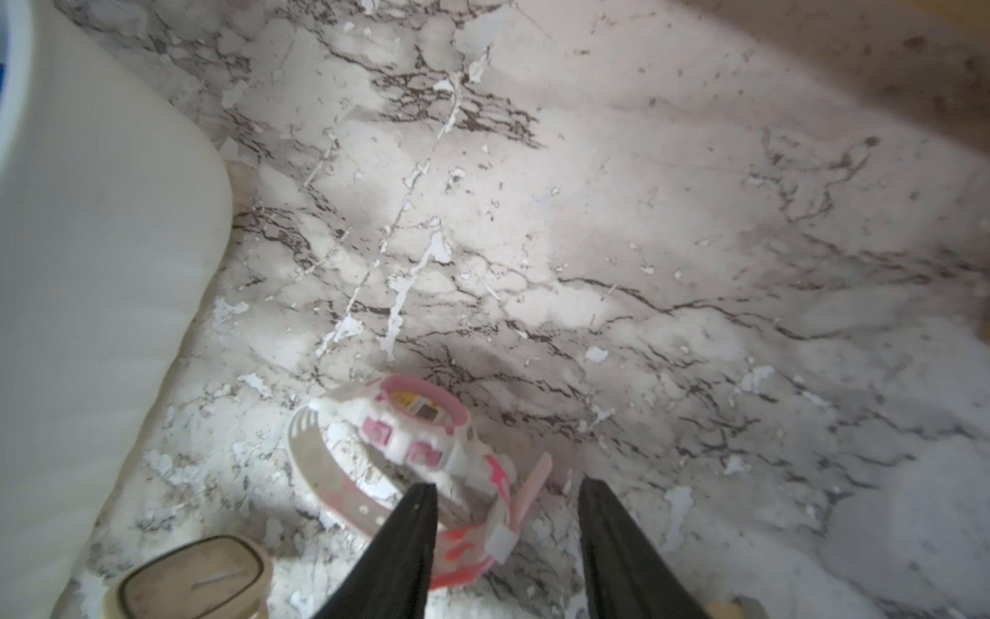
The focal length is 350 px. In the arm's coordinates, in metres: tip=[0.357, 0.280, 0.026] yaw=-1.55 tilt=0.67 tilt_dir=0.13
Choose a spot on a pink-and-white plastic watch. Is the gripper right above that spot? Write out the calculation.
Pink-and-white plastic watch: pixel (407, 416)
Where the gripper would land: (499, 500)
Offset right in the picture ≈ -0.022 m
Offset up in the picture ≈ 0.023 m
Picture right, in the arm's axes = (cos(yaw), sin(yaw)) = (cos(-1.55), sin(-1.55)) = (0.021, -1.000)
Picture up, in the arm's axes = (-sin(yaw), cos(yaw)) = (1.000, 0.021)
Move = offset right * picture right + offset up * picture up = -0.022 * (0.021, -1.000) + 0.023 * (1.000, 0.021) = (0.023, 0.022) m
Goal = tip + move = (0.357, 0.280) + (0.023, 0.022) = (0.380, 0.302) m
Length of the move = sqrt(0.023^2 + 0.022^2) = 0.032 m
Lined up (within 0.02 m)? 0.032 >= 0.02, so no
